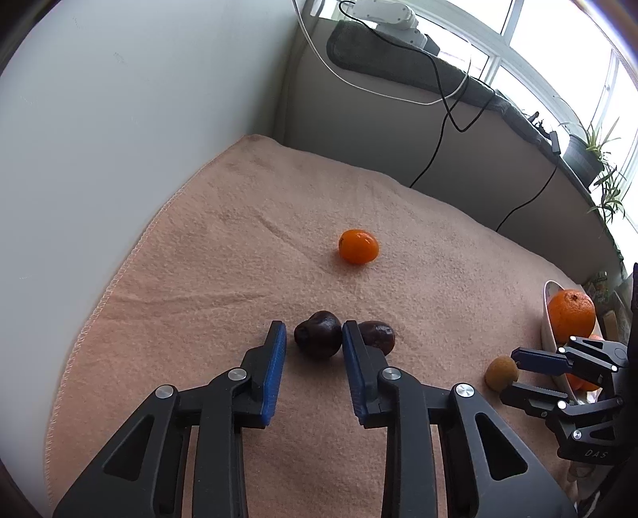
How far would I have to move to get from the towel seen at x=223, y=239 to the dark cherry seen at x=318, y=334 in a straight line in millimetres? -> 88
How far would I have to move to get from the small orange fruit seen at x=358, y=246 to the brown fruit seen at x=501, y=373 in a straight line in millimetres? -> 141
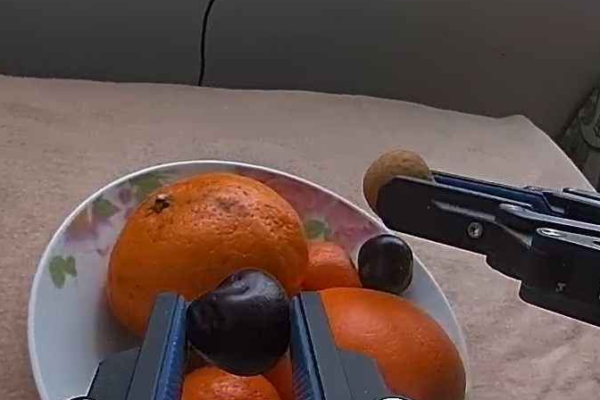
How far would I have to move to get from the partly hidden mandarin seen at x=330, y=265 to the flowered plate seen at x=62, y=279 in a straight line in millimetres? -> 107
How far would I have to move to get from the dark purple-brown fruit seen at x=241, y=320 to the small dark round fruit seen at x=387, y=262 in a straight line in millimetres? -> 134
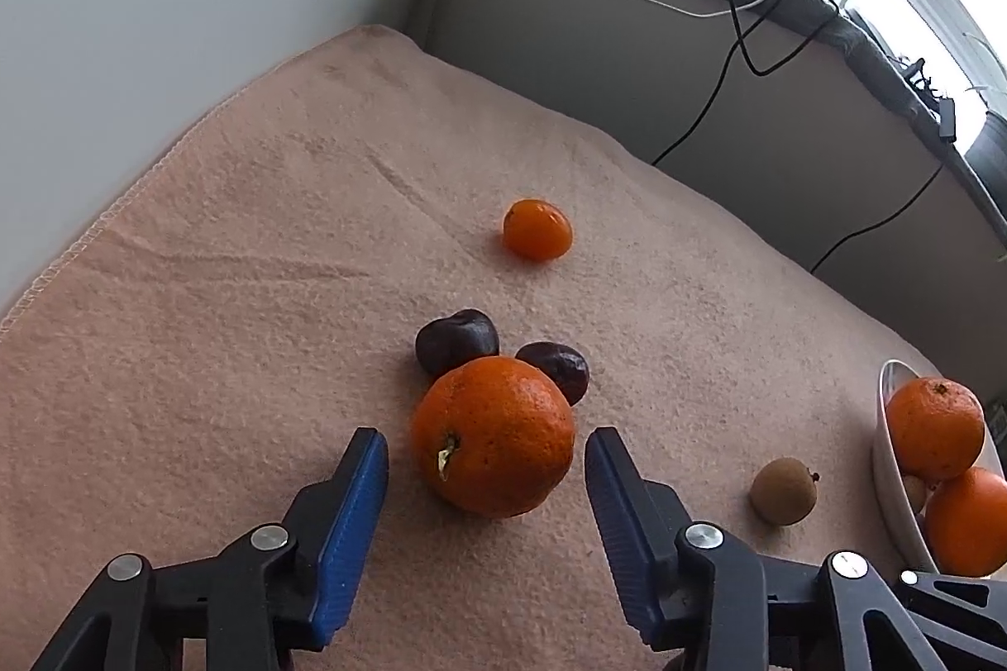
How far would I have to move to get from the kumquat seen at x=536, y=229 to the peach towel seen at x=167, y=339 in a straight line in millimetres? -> 139
